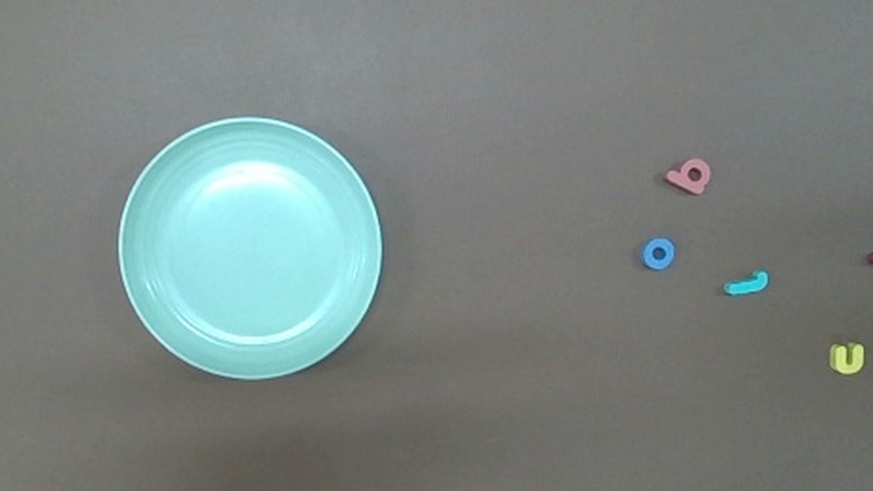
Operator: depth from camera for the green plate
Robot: 22.3 inches
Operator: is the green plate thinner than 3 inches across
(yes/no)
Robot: no
